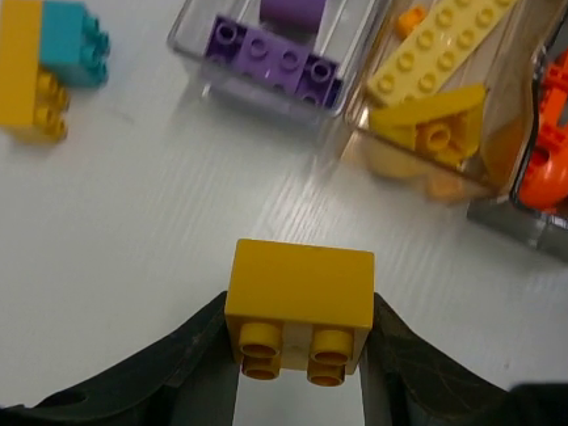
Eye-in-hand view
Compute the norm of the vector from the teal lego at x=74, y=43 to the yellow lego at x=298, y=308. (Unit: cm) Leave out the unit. 20.4
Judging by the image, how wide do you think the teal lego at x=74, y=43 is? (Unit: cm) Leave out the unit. 3.4
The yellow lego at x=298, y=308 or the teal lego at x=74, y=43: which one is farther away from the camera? teal lego
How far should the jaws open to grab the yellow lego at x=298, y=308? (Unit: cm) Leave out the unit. 3.1
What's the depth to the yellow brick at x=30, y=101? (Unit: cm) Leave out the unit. 23.6
